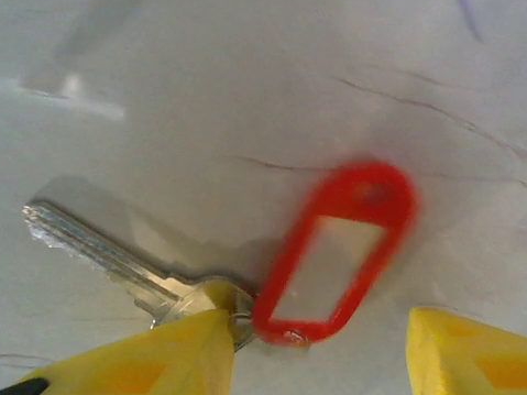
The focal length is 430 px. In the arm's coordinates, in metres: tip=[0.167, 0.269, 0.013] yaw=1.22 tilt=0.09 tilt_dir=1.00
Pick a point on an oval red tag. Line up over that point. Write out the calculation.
Oval red tag: pixel (366, 194)
Where the gripper would land: (316, 314)
Gap right in the picture ≈ 0.010 m
Gap up in the picture ≈ 0.031 m
Picture right, in the arm's axes = (cos(yaw), sin(yaw)) = (cos(1.22), sin(1.22)) = (0.344, 0.939)
Picture up, in the arm's axes = (-sin(yaw), cos(yaw)) = (-0.939, 0.344)
Move = gap right · picture right + gap up · picture up = 0.010 · (0.344, 0.939) + 0.031 · (-0.939, 0.344) = (-0.026, 0.020) m
Target = tip + move = (0.167, 0.269) + (-0.026, 0.020) = (0.141, 0.289) m
Distance to move = √((-0.026)² + 0.020²) = 0.033 m
Lined up already (within 0.02 m)? 0.033 ≥ 0.02, so no
